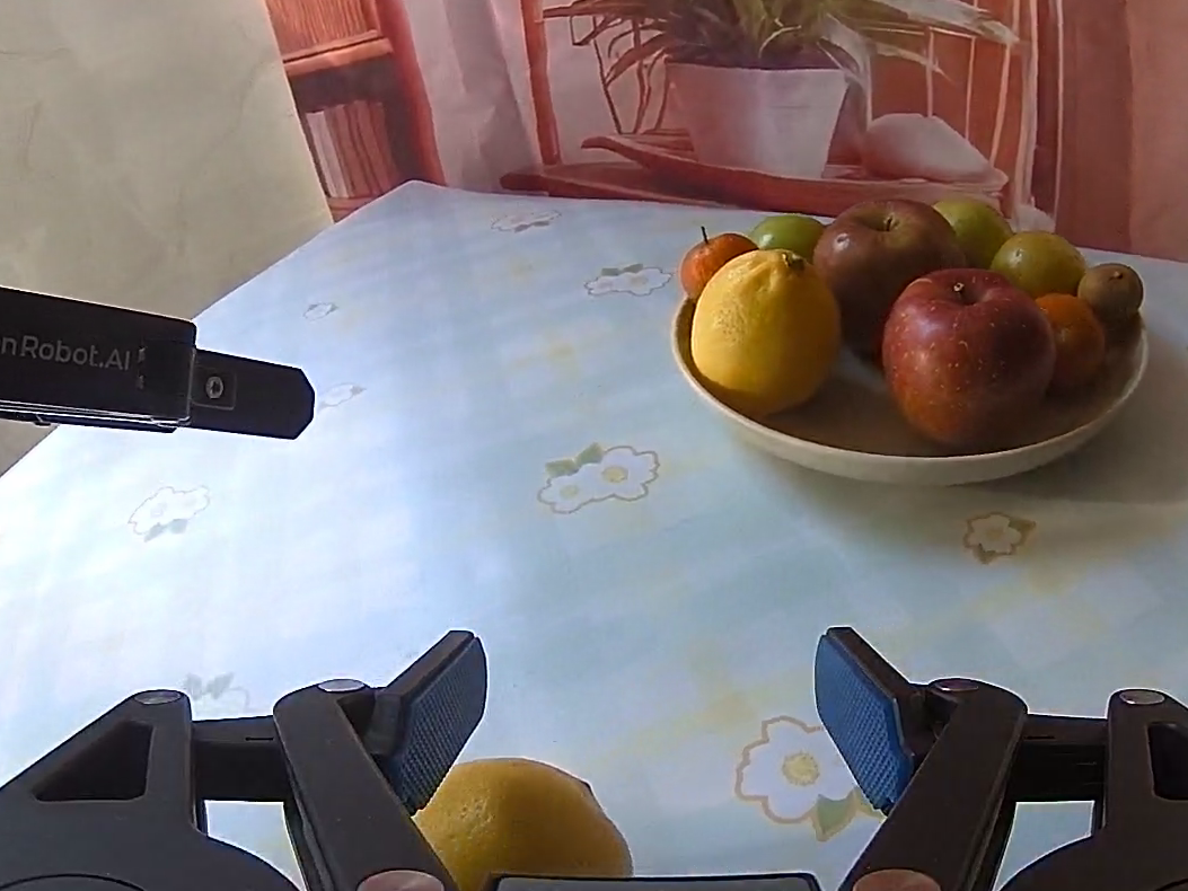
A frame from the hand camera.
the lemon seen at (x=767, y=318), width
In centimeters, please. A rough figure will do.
6 centimeters
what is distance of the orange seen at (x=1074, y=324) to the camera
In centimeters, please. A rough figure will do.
It's about 29 centimeters away.
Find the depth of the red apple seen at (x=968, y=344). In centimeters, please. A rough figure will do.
Estimated at 25 centimeters.
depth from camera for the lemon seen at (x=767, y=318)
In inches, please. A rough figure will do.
Estimated at 11 inches.
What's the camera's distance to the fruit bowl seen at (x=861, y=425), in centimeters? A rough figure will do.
I'd estimate 31 centimeters.
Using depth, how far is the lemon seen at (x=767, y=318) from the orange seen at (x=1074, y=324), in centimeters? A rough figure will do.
Around 12 centimeters, point to point.
